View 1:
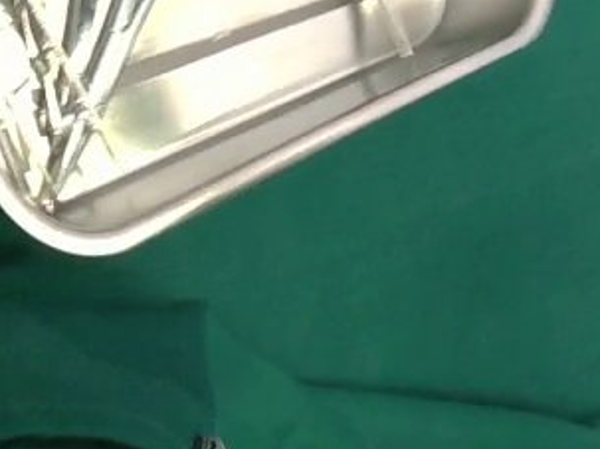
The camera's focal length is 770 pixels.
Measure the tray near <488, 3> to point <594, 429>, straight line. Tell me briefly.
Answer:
About 25.5 centimetres, straight-line.
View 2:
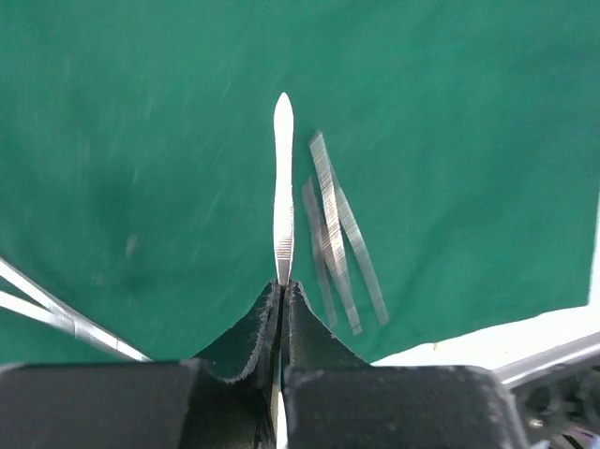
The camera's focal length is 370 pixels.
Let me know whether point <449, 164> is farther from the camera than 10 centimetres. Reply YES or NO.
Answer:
YES
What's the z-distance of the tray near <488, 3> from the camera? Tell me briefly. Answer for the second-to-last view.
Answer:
Roughly 32.1 centimetres.
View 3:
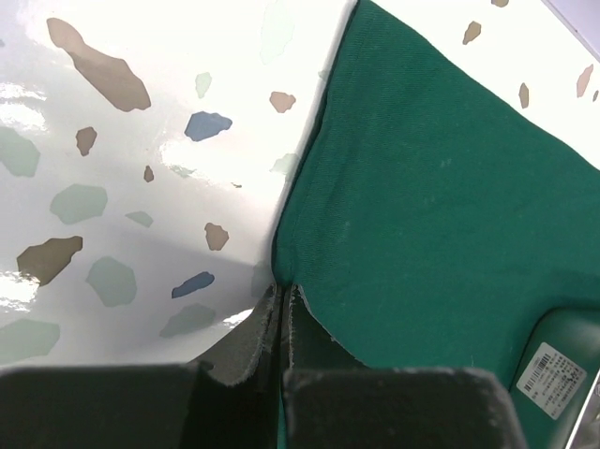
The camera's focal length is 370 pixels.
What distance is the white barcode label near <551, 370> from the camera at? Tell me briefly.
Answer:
Somewhere near 24.2 centimetres.
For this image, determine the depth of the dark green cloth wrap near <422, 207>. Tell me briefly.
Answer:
Roughly 17.5 centimetres.
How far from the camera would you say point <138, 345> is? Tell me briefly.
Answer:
Depth: 13.2 centimetres.
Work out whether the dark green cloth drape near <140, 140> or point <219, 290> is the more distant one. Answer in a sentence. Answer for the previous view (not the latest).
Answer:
Point <219, 290> is more distant.
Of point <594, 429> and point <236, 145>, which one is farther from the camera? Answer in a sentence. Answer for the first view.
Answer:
Point <594, 429> sits farther back.
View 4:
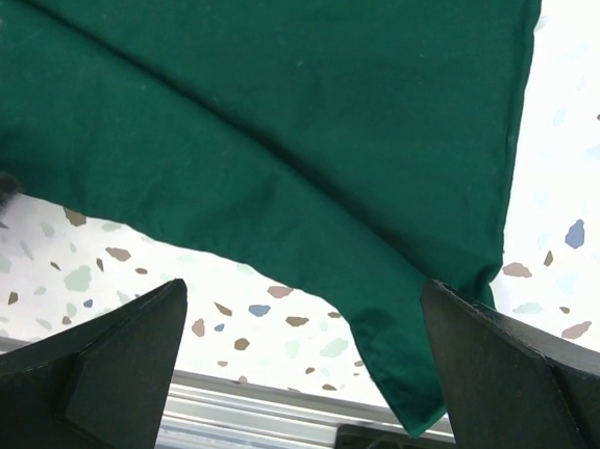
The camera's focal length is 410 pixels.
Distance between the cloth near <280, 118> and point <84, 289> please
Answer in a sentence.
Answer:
I'd say 23.1 centimetres.
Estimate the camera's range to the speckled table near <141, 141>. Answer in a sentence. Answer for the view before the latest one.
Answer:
It's about 11.6 centimetres away.
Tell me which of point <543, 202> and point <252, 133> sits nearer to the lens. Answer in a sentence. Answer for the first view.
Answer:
Point <252, 133> is in front.
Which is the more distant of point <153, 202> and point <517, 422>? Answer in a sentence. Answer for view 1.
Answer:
That would be point <517, 422>.
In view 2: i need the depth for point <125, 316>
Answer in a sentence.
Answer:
I'd estimate 19.4 centimetres.
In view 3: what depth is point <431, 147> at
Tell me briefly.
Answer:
Looks like 16.9 centimetres.
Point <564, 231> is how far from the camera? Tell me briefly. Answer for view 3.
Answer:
23.7 centimetres.
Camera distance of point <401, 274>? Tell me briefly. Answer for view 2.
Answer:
Roughly 25.6 centimetres from the viewpoint.
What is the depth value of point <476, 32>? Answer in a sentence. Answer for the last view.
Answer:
That's 23.1 centimetres.
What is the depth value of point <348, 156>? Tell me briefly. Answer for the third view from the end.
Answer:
Approximately 22.2 centimetres.
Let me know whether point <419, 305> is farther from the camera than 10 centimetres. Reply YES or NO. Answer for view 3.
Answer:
YES
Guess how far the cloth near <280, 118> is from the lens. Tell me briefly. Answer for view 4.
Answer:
Estimated at 26.7 centimetres.
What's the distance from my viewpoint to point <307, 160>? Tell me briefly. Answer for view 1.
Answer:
Around 28.6 centimetres.
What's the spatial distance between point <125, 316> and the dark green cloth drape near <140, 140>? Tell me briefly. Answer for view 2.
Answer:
~9.3 centimetres
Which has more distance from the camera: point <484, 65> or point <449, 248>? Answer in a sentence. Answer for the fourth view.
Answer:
The farther one is point <449, 248>.
